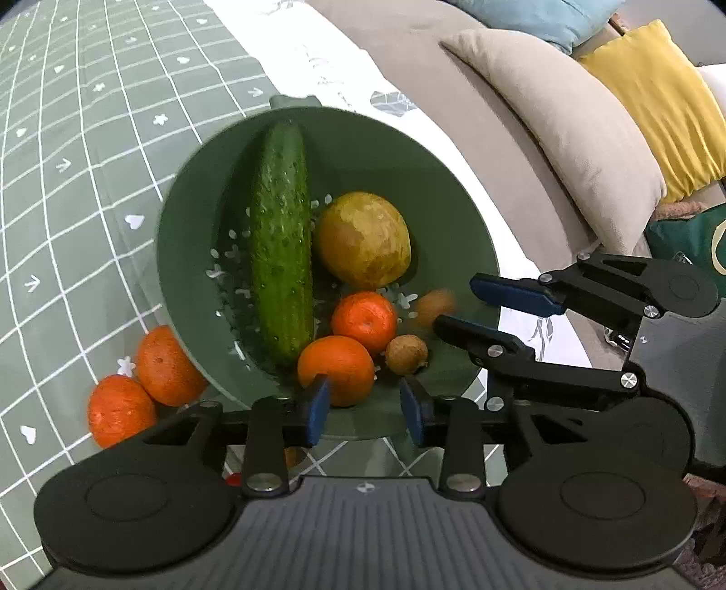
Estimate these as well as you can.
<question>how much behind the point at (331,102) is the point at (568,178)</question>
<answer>around 8.1 cm</answer>
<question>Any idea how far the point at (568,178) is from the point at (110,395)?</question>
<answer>around 53.4 cm</answer>
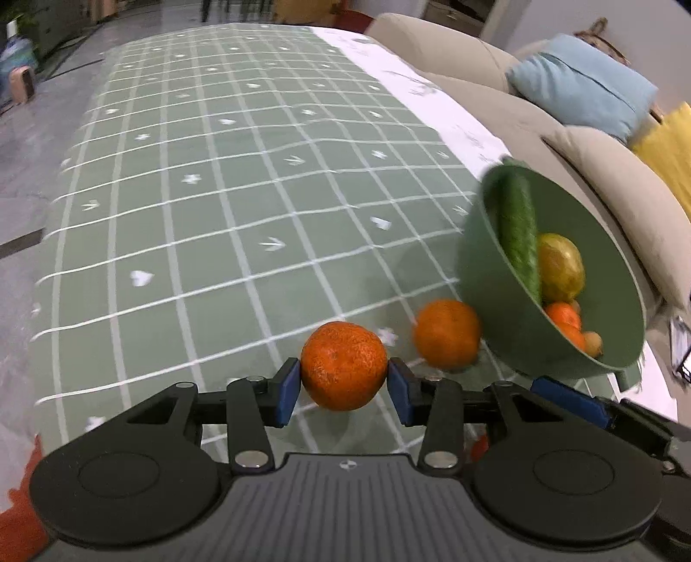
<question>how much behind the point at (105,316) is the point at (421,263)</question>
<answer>around 8.9 cm</answer>
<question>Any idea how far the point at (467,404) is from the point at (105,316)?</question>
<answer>around 21.4 cm</answer>
